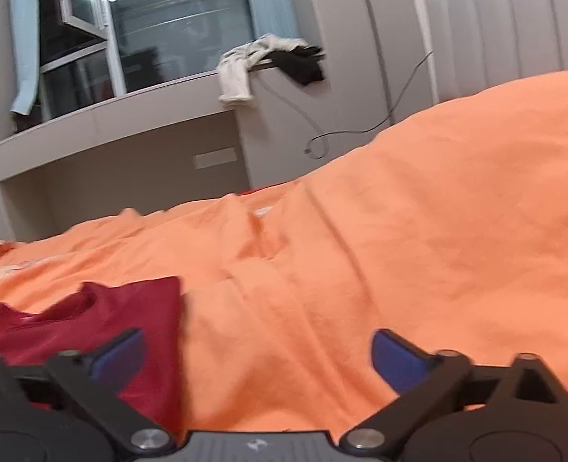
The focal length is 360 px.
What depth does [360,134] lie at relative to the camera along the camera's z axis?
66.48 inches

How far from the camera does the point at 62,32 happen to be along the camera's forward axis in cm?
188.3

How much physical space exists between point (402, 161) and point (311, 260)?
5.36 inches

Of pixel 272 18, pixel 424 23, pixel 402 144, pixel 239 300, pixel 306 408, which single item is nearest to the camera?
pixel 306 408

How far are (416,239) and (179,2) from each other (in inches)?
102.88

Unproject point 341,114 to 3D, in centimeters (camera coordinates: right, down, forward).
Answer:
(27.4, -54.7, 165.8)

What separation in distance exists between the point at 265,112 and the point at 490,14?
1082mm

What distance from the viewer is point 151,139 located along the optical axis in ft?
6.833

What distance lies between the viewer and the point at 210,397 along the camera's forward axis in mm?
205

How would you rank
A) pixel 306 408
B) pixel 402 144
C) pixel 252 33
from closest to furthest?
pixel 306 408
pixel 402 144
pixel 252 33

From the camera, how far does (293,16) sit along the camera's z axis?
6.180ft

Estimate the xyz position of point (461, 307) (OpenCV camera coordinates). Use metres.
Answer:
(0.116, 0.048, 0.215)

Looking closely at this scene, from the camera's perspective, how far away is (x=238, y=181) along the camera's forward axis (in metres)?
2.207

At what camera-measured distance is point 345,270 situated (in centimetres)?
26.5

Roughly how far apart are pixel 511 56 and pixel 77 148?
71.44 inches

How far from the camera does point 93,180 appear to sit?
6.863 feet

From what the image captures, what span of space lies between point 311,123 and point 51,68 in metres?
1.810

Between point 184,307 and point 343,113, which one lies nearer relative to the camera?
point 184,307

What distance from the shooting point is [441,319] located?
0.214 metres

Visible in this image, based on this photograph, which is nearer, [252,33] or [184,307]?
[184,307]

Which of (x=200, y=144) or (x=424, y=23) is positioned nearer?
(x=424, y=23)

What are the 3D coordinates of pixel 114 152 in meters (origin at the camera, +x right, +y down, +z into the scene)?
(-1.043, -0.493, 2.064)

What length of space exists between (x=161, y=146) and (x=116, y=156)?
0.967 feet
